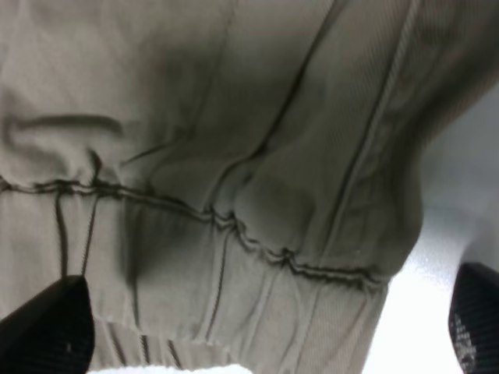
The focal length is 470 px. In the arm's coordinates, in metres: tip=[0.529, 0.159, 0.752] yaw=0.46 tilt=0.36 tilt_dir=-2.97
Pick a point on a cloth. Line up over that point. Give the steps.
Cloth: at (208, 157)
Spot straight below the gripper: (266, 305)
Gap right in the image: about -0.018 m
Gap up in the image: about 0.038 m
Image right, in the arm's axes = (cos(yaw), sin(yaw)) = (cos(0.46), sin(0.46)) = (0.896, 0.444)
Image up, in the arm's axes = (-sin(yaw), cos(yaw)) = (-0.444, 0.896)
Move = gap right * image right + gap up * image up = -0.018 * (0.896, 0.444) + 0.038 * (-0.444, 0.896) = (-0.033, 0.026) m
New position = tip + move = (0.529, 0.159) + (-0.033, 0.026) = (0.496, 0.185) m
Length of the move = sqrt((-0.033)^2 + 0.026^2) = 0.042 m
Lined up to begin with (within 0.02 m)? 0.042 >= 0.02, so no
